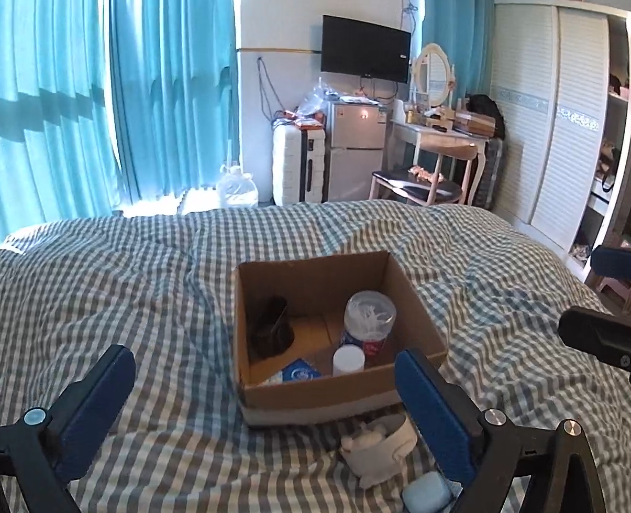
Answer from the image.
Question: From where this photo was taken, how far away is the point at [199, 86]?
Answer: Depth: 1.947 meters.

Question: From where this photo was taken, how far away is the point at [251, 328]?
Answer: Depth: 0.441 meters.

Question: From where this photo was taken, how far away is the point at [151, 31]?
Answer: Depth: 1.595 meters.

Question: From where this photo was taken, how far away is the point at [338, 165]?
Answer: Depth: 2.067 meters.

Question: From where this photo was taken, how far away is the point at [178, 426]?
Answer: Depth: 0.265 meters.

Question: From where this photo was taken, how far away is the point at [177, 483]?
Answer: Depth: 0.200 meters.

